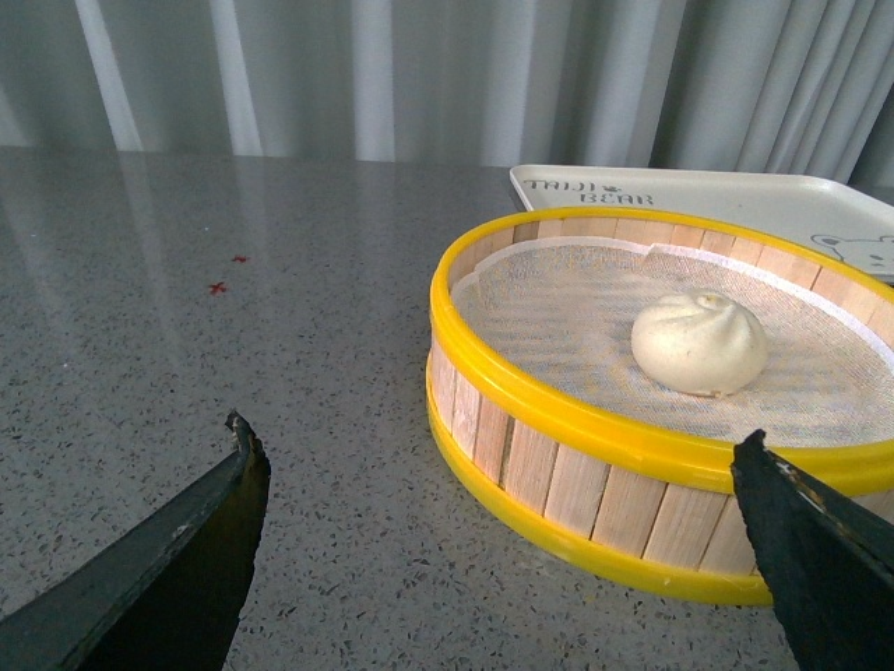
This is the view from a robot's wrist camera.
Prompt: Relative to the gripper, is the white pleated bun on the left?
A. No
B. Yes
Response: A

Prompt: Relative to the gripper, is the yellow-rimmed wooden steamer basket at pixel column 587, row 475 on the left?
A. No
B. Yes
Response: A

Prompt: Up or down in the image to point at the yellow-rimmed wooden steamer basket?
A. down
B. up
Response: A

